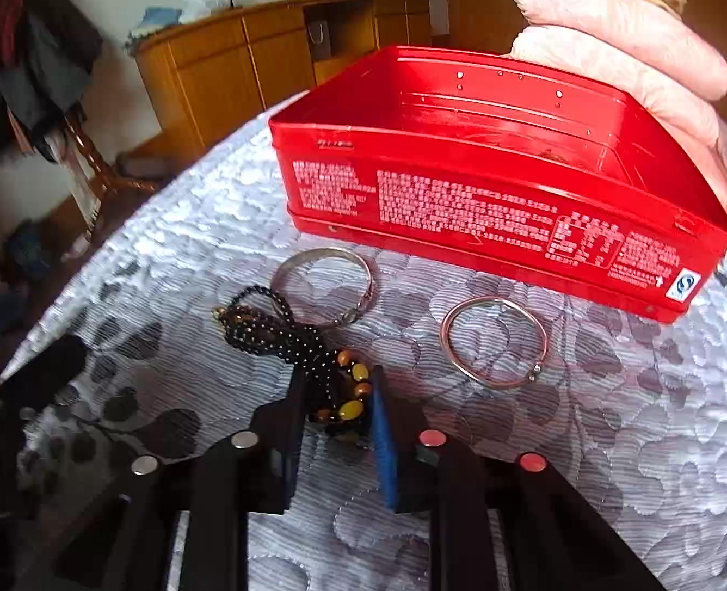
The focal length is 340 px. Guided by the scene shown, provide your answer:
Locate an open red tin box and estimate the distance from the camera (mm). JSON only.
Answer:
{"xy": [499, 181], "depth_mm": 121}

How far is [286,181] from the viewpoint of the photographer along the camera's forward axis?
16.8cm

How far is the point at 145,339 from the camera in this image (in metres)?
0.149

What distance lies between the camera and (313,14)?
1.389 meters

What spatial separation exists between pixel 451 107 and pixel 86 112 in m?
1.790

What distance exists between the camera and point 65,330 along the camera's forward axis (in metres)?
0.154

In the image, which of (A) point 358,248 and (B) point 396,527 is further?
(A) point 358,248

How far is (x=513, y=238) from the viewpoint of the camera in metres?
0.140

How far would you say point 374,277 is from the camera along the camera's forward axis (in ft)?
0.546

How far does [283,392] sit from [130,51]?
1.831m

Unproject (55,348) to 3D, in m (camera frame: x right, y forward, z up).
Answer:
(-0.112, 0.083, -0.020)

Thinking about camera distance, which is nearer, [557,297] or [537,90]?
[557,297]

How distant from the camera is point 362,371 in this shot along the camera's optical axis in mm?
118

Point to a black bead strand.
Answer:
(277, 325)

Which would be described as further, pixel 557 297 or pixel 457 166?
pixel 557 297

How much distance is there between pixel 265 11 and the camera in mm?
1126

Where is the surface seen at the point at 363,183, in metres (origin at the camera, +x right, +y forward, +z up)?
(0.000, 0.149, 0.052)

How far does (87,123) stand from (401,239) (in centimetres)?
186.4

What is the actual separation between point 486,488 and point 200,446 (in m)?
0.108
